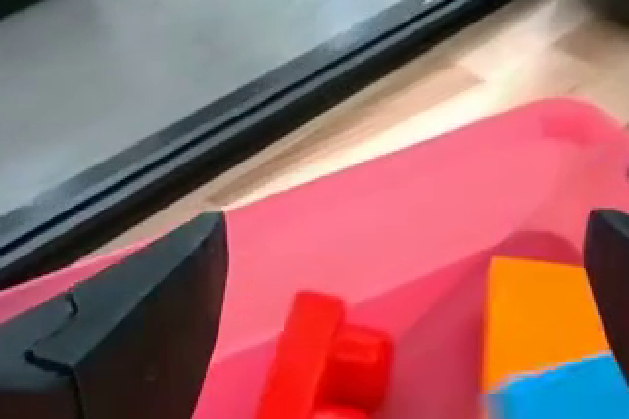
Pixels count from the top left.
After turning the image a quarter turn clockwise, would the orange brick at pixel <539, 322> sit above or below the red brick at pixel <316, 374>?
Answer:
Below
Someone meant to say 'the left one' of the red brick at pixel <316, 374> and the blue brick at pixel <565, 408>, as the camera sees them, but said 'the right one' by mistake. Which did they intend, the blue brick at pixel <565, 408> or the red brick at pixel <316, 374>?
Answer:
The red brick
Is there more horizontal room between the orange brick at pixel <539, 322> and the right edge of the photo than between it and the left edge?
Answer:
No
